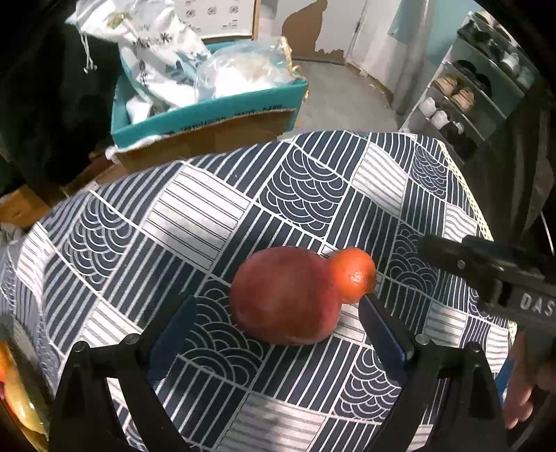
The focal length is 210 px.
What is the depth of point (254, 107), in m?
0.318
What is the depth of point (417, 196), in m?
0.233
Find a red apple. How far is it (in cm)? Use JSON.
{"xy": [284, 295], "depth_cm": 10.4}
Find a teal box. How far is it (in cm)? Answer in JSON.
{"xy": [288, 96], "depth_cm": 32.5}
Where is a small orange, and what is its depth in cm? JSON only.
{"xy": [352, 267], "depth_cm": 14.5}
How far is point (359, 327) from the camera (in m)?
0.168
